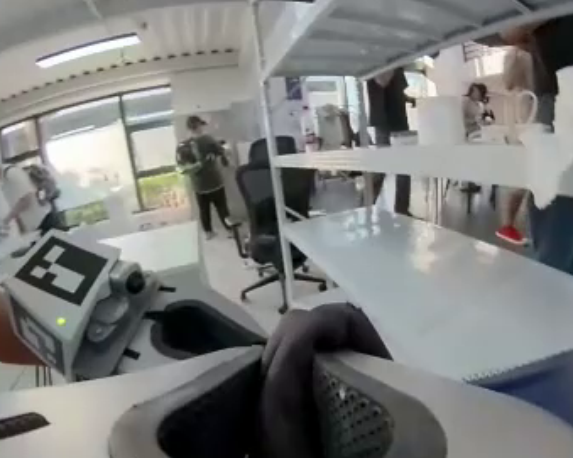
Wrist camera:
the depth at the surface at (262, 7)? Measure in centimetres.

219.2

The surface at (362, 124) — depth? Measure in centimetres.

140.8

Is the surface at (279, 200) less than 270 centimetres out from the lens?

Yep

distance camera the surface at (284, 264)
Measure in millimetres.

1440

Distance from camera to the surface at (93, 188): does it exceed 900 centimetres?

Nope

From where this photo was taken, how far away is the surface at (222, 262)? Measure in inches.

106.8

